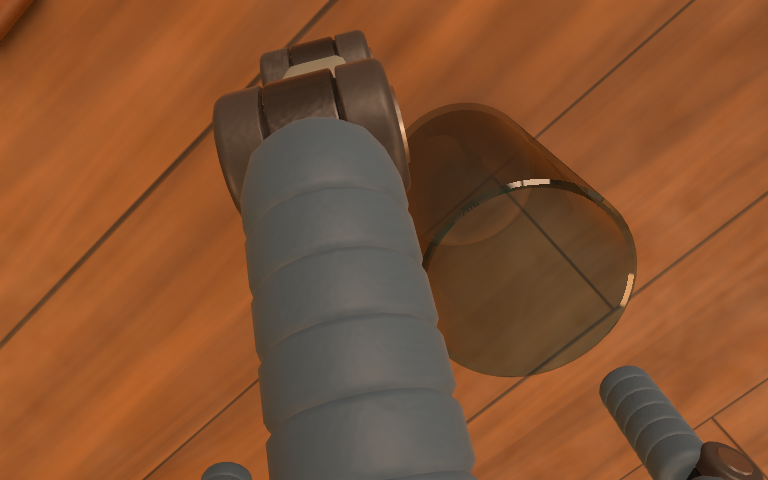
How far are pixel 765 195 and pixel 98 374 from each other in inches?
15.64

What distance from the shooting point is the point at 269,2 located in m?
0.284

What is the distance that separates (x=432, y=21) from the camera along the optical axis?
0.294 metres

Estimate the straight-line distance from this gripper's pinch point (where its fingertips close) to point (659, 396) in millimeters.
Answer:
74

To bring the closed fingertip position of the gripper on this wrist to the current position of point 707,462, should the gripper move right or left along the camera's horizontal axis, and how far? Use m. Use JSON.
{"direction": "right", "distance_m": 0.074}

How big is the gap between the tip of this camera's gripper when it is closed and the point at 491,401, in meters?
0.240

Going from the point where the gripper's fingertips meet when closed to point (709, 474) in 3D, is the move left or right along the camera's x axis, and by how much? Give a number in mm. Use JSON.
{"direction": "right", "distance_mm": 74}

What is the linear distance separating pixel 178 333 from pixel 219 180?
9.7cm

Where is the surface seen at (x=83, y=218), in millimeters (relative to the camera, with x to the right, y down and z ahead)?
(-156, -11, 319)

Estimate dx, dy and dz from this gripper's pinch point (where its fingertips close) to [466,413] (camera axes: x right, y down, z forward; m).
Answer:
(0.049, 0.085, 0.221)

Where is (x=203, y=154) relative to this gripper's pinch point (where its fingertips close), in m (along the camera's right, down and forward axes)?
(-0.095, -0.070, 0.137)

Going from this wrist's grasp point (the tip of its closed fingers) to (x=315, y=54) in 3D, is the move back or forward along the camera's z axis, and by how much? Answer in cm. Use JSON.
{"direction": "back", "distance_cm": 7.6}

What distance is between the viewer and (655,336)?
0.382 meters

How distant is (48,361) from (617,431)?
360 mm

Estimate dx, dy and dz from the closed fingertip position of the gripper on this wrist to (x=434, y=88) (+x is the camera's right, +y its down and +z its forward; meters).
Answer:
(0.021, -0.103, 0.133)

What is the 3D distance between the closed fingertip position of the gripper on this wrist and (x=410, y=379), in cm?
13.0

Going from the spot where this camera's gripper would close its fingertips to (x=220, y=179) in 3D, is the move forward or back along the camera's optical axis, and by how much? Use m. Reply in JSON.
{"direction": "forward", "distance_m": 0.143}

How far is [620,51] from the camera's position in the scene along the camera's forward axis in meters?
0.307

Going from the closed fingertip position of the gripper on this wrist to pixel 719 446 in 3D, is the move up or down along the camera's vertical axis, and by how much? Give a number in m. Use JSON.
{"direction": "down", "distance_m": 0.025}

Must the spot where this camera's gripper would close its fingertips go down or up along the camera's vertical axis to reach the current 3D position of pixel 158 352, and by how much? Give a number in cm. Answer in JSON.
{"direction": "down", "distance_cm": 3.8}
